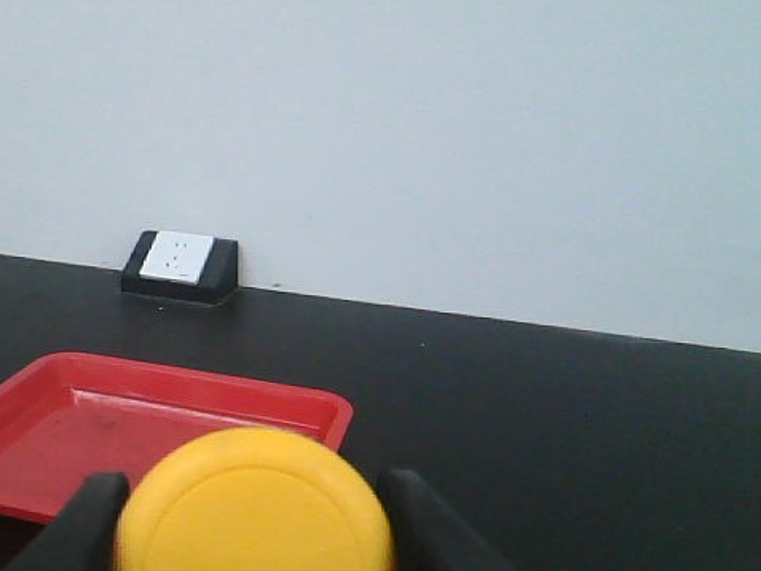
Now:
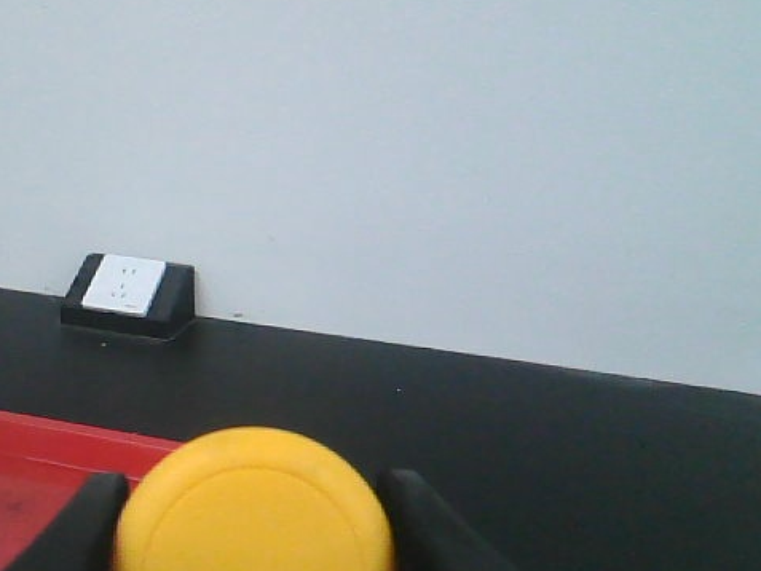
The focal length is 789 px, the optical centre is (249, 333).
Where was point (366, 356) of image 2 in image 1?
[393, 319]
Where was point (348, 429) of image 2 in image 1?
[381, 375]
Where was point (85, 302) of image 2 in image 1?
[142, 272]
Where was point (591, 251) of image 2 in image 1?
[592, 225]
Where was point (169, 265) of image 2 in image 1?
[217, 240]
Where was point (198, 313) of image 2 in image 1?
[241, 283]
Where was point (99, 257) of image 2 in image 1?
[153, 233]
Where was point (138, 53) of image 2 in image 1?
[193, 52]
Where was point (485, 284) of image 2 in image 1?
[499, 255]
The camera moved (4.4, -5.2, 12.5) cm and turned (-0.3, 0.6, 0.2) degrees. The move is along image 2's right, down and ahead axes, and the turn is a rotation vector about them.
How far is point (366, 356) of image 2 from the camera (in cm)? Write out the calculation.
In image 1: (393, 319)
Lens distortion: small
With the camera's turn undone = (393, 319) rotated by (0.3, -0.6, -0.2) degrees = (384, 314)
Parallax in y = 314 − 356 = -42 px
Pixels from centre = 314 − 333 = -19 px
Depth = (focal length × move down − pixels from centre × move ahead) / parallax = (789 × (-5.2) − (-19) × 12.5) / (-42) = (-4102.8 − (-237.5)) / (-42) = -3865.3 / (-42) = 92.0 cm
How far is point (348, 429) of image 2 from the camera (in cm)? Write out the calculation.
In image 1: (381, 375)
Lens distortion: small
With the camera's turn undone = (381, 375) rotated by (0.3, -0.6, -0.2) degrees = (373, 370)
Parallax in y = 370 − 429 = -59 px
Pixels from centre = 370 − 333 = 37 px
Depth = (focal length × move down − pixels from centre × move ahead) / parallax = (789 × (-5.2) − 37 × 12.5) / (-59) = (-4102.8 − 462.5) / (-59) = -4565.3 / (-59) = 77.4 cm
